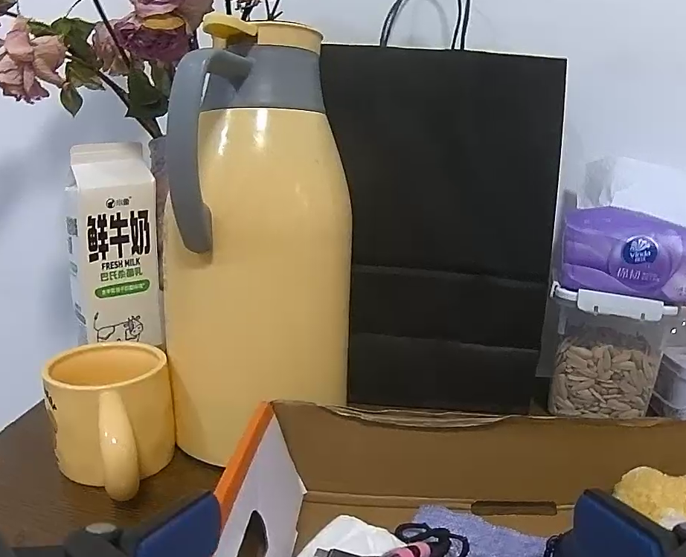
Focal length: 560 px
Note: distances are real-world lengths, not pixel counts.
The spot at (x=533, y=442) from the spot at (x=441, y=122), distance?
Straight line: 27.9 cm.

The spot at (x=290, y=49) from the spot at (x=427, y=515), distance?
Straight line: 31.5 cm.

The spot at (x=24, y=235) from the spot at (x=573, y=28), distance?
Straight line: 71.0 cm.

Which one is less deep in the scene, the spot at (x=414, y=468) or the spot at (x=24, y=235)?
The nearer one is the spot at (x=414, y=468).

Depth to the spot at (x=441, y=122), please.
That's 46.3 cm.

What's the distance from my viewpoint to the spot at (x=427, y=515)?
30.6 cm.

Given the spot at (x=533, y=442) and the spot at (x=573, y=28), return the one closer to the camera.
The spot at (x=533, y=442) is closer to the camera.

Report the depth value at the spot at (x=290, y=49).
Its depth is about 35.7 cm.

